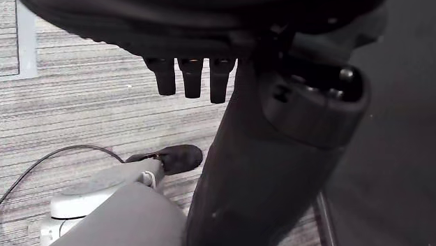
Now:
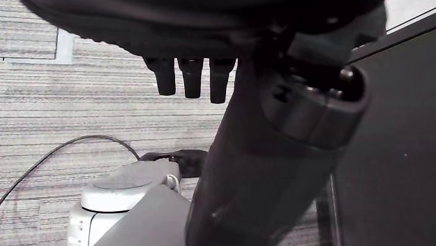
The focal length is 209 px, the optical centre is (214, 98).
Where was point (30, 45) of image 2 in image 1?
hidden
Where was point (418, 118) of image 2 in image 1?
out of view
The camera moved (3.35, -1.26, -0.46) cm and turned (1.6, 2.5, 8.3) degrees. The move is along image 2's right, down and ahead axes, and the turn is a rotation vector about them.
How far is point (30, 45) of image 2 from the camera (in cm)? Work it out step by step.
Same point in image 1: hidden, so can't triangulate
Estimated depth ~ 26.4 cm
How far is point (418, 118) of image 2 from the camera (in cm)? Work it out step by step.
Same point in image 1: out of view, so can't triangulate
Estimated depth ~ 48.4 cm
